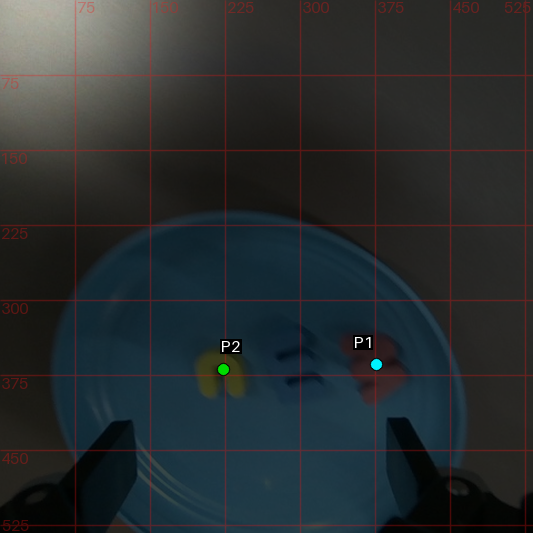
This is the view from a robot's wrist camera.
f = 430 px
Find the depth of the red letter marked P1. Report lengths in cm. Approximately 19.5cm
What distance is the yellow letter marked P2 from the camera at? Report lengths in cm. Approximately 21.0cm
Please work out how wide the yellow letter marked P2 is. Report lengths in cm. Approximately 2.5cm
